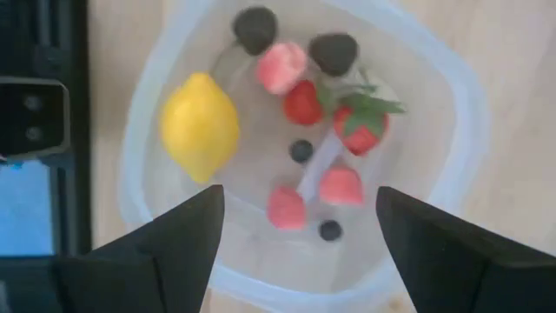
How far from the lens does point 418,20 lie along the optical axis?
0.168 metres

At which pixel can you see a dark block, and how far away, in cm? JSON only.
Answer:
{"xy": [36, 113], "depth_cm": 16.2}

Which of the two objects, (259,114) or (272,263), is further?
(272,263)

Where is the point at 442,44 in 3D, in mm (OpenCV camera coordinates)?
(102, -67, 171)

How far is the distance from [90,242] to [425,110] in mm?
270

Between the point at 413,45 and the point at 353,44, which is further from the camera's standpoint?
the point at 413,45

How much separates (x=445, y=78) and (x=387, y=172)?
0.227 ft

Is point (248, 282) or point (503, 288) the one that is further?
point (248, 282)

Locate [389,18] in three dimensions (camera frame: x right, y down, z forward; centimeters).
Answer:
(6.9, -8.2, 16.9)

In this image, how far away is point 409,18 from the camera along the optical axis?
0.168 m

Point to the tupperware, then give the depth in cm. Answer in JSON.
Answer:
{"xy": [452, 113], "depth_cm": 18.0}

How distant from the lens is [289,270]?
217 mm

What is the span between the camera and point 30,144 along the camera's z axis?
0.162 metres

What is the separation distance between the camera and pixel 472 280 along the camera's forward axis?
0.206ft

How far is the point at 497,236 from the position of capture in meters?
0.065

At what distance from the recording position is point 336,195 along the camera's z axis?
16.6cm

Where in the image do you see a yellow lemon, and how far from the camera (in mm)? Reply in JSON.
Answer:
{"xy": [200, 126], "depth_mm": 148}

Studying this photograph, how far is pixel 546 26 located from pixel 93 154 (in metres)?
0.308

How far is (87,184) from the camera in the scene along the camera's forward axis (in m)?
0.213

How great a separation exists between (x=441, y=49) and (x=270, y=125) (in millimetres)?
116
